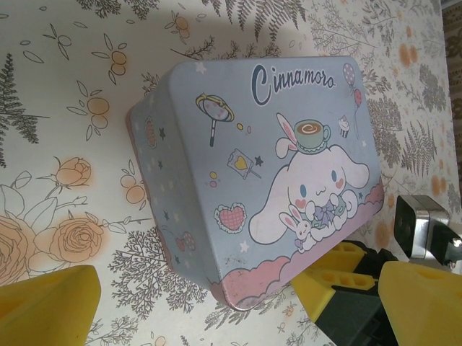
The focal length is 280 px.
Q: What does the light blue cartoon tin box measure across?
A: 5.7 centimetres
B: 12.6 centimetres
A: B
Q: How far does the light blue cartoon tin box lie from the point of view of this shot?
A: 15.1 centimetres
B: 28.5 centimetres
A: A
